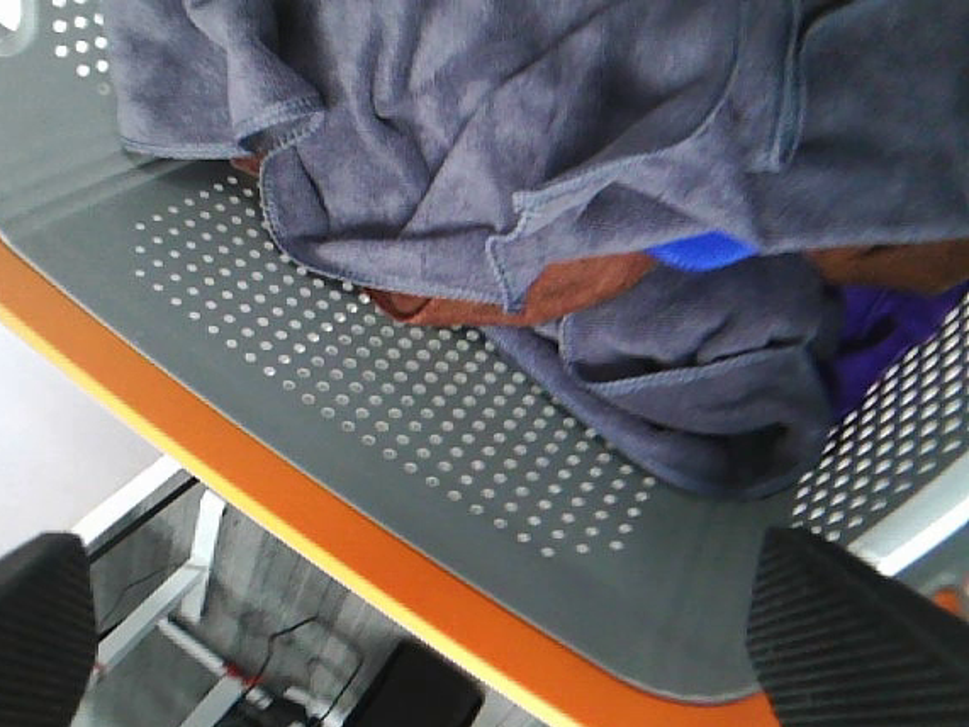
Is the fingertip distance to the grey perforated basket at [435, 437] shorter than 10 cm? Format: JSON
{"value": false}
